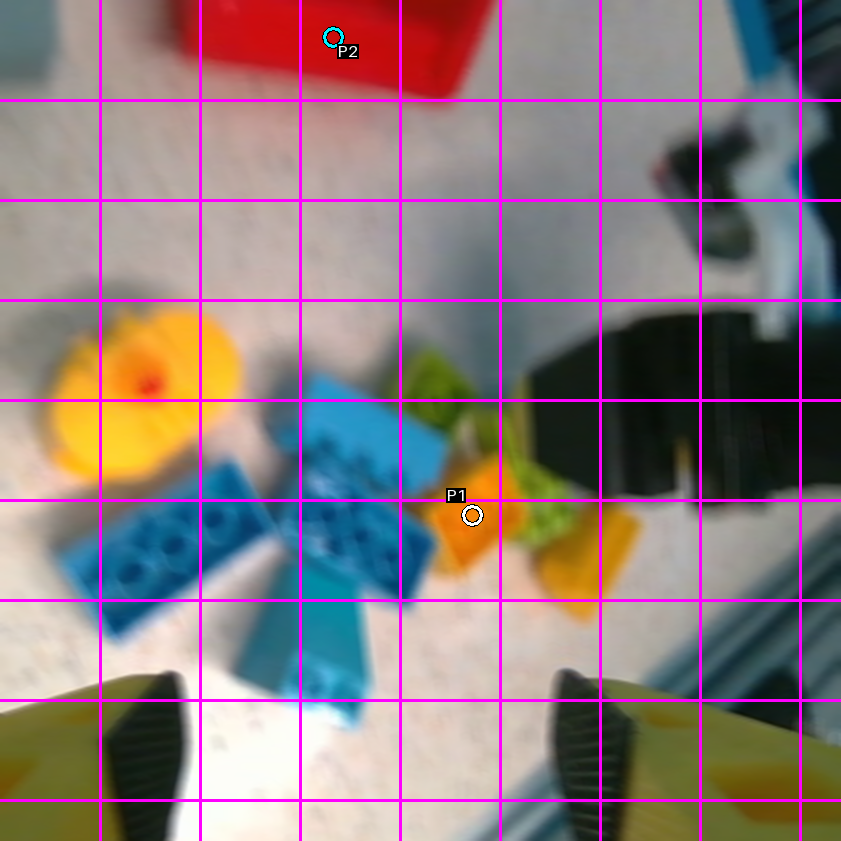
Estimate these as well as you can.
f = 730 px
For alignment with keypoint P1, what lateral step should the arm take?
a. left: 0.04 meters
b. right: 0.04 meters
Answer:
b.
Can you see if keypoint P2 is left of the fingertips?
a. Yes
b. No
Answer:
a.
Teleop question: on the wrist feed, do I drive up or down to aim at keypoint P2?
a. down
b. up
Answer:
b.
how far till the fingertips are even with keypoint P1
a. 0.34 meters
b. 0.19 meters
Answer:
b.
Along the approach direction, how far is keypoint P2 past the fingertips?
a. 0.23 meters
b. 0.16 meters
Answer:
a.
